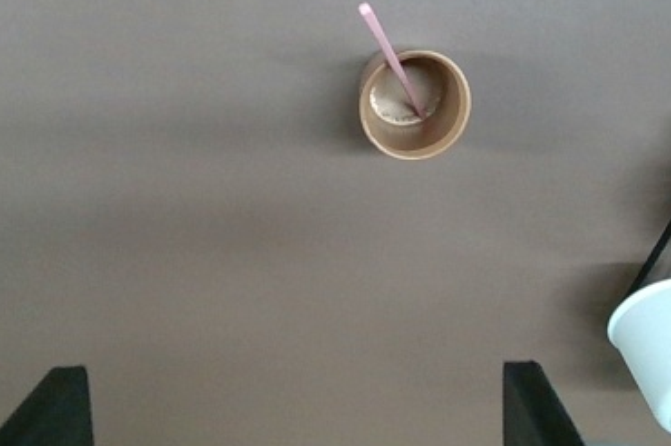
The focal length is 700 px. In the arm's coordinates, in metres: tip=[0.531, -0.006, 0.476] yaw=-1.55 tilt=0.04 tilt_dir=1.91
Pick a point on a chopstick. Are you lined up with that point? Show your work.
Chopstick: pixel (392, 58)
Going straight down, the gripper lands at: (349, 117)
Offset right in the image: about 0.035 m
Offset up in the image: about 0.057 m
Image right, in the arm's axes = (cos(yaw), sin(yaw)) = (cos(-1.55), sin(-1.55)) = (0.021, -1.000)
Image up, in the arm's axes = (-sin(yaw), cos(yaw)) = (1.000, 0.021)
Move = offset right * image right + offset up * image up = 0.035 * (0.021, -1.000) + 0.057 * (1.000, 0.021) = (0.058, -0.034) m
Target = tip + move = (0.531, -0.006) + (0.058, -0.034) = (0.589, -0.040) m
Length of the move = sqrt(0.058^2 + (-0.034)^2) = 0.067 m
Lined up (within 0.02 m)? 0.067 >= 0.02, so no
